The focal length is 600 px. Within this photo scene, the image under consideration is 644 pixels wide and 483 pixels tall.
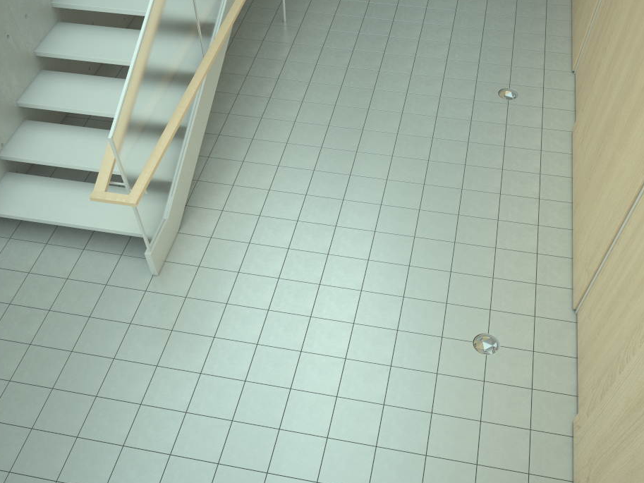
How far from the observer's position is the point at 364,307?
4.51 meters

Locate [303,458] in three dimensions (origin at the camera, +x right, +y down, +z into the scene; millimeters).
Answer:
(-117, 1346, 3609)

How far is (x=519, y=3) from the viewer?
7641 mm

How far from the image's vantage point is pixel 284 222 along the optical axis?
518 centimetres

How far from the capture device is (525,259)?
484cm

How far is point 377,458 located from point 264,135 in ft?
11.3

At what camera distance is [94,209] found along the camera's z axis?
5058mm

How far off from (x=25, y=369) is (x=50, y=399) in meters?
0.34

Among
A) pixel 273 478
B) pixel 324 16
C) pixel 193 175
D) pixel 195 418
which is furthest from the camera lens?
pixel 324 16

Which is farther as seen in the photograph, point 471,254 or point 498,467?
point 471,254

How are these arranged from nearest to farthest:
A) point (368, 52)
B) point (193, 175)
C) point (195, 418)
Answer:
point (195, 418) < point (193, 175) < point (368, 52)

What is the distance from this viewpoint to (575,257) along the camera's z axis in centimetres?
476

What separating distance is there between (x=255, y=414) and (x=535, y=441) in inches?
72.2

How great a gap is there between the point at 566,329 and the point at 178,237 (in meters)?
3.09

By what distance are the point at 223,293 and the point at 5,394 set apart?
5.53 feet

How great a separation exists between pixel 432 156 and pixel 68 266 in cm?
325

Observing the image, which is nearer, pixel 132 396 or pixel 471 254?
pixel 132 396

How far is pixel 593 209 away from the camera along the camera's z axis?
4577 mm

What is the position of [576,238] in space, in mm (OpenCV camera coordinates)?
(1979, -11, 4859)

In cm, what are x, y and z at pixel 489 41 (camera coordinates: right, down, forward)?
(175, -199, 709)

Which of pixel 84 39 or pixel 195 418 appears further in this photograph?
pixel 84 39

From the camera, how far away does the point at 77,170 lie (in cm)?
569

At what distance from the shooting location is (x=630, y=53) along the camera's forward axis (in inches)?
181
